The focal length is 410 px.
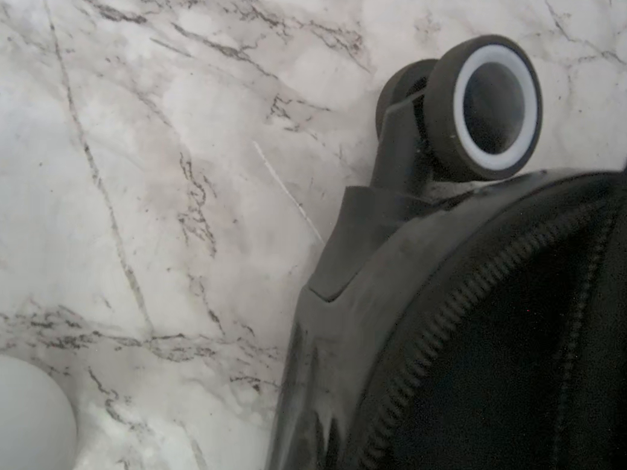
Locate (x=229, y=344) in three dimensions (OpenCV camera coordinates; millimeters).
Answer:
(-36, 43, 180)

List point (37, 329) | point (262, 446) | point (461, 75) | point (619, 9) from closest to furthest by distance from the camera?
point (461, 75)
point (37, 329)
point (262, 446)
point (619, 9)

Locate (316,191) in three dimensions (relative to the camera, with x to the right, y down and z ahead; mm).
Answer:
(2, -19, 185)

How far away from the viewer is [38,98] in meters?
0.152

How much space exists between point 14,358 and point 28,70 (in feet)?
0.331

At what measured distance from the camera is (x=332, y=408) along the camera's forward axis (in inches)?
3.33

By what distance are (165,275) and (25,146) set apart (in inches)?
2.71

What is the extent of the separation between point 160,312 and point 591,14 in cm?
27.5

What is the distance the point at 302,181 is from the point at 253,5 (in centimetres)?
7.5

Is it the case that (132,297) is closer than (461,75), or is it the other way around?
(461,75)

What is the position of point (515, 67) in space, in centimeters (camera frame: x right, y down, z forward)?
(7.5, -5.8, 14.3)

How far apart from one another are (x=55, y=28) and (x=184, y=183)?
0.239 feet

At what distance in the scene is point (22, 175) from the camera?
6.01 inches

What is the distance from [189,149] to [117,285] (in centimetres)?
5.8

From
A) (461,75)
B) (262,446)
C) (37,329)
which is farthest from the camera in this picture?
(262,446)

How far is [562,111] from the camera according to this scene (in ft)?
0.728

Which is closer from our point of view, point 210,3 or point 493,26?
point 210,3

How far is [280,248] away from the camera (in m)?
0.183

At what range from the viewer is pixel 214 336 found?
0.584 ft

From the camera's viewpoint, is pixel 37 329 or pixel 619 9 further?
pixel 619 9

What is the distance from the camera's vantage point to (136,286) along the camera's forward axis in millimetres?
168

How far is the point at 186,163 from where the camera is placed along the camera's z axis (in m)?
0.168

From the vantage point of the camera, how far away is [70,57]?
0.153 m
